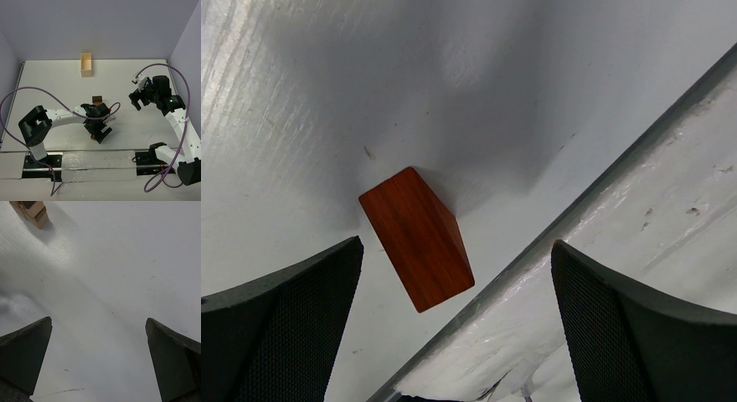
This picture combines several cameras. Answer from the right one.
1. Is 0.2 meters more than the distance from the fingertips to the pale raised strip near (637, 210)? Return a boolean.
True
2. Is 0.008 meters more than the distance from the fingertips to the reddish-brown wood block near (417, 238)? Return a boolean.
False
